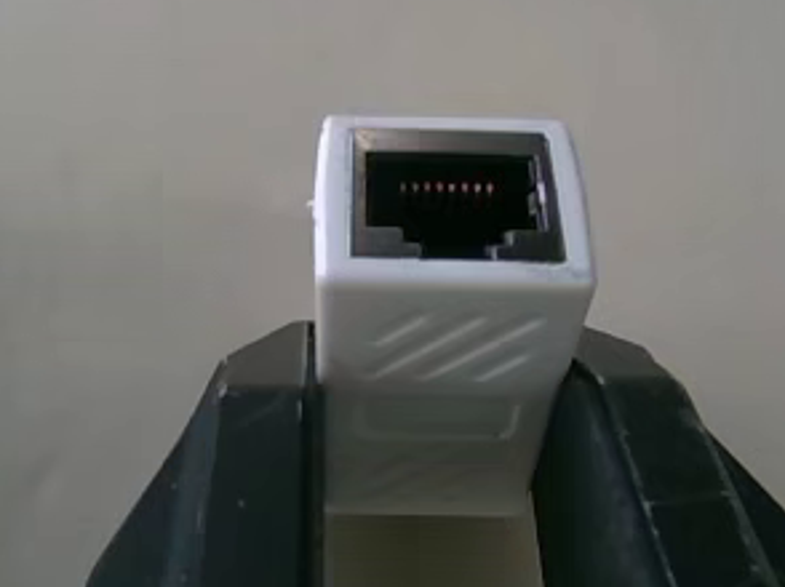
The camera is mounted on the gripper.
For my lab report, what is the width of the tiny white boxy coupler seen at (447, 300), in centimetres? Answer: In reality, the tiny white boxy coupler seen at (447, 300) is 2.0 centimeters wide.
Find the distance between the tiny white boxy coupler seen at (447, 300) and the camera. I need it in centimetres. Answer: From the viewpoint of this photo, the tiny white boxy coupler seen at (447, 300) is 7.8 centimeters away.
